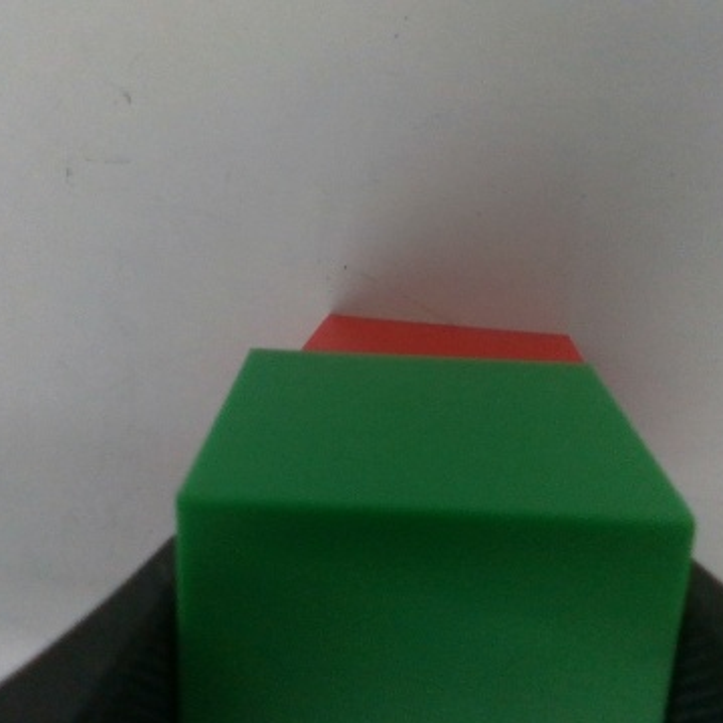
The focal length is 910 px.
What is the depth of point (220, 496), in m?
0.088
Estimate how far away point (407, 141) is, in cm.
17.0
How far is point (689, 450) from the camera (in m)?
0.176
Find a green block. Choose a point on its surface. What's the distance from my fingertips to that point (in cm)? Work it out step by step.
Where the fingertips would meet: pixel (405, 613), depth ≈ 11.9 cm
Green block: pixel (434, 544), depth ≈ 8.9 cm
Forward = object depth - fingertip depth = 8.9 - 11.9 = -3.0 cm
Right of the fingertips ≈ 0.1 cm
Down from the fingertips ≈ -1.5 cm
Distance = sqrt(forward^2 + right^2 + down^2) = sqrt((-3.0)^2 + 0.1^2 + (-1.5)^2) = 3.4 cm
